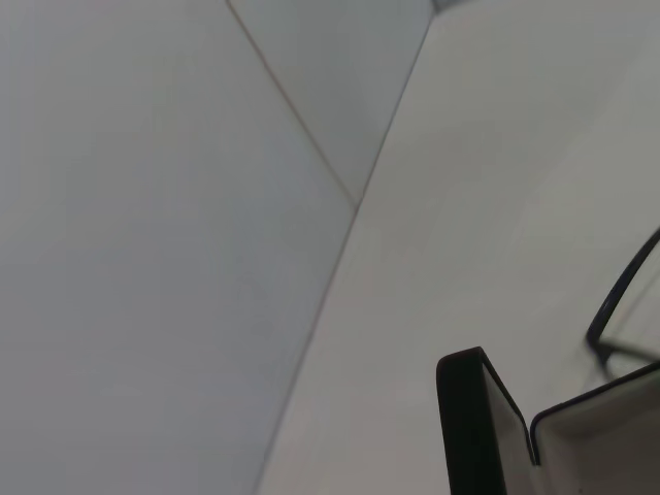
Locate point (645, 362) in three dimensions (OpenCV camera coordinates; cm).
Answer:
(16.6, 5.8, 32.7)

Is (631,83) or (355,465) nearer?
(355,465)

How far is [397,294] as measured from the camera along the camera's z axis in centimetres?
45.1

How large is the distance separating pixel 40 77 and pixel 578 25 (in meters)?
0.527

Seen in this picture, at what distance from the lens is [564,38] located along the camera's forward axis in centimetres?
61.3

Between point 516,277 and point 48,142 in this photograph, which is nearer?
point 48,142

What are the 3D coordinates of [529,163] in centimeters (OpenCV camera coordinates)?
(16.1, -6.8, 49.3)

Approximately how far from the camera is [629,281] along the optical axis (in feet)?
1.204

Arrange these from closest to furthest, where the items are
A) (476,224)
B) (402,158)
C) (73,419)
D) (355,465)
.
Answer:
(73,419), (355,465), (476,224), (402,158)

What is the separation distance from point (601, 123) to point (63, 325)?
16.18 inches

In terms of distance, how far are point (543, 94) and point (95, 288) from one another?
424 millimetres

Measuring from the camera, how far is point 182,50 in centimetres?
36.9

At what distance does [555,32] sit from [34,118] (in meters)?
0.528

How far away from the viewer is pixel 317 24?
1.681 feet

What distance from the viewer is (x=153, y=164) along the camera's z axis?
34.1 centimetres

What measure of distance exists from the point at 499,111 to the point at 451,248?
0.574 ft

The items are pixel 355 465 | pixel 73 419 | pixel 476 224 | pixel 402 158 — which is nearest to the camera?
pixel 73 419

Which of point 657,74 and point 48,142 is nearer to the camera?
point 48,142

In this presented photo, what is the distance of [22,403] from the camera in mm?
264

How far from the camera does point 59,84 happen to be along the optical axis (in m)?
0.293

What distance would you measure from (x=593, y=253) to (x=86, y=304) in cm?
29.8

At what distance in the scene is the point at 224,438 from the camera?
37.2cm

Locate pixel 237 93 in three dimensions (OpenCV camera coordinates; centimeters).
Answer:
(-5.6, -10.3, 41.2)
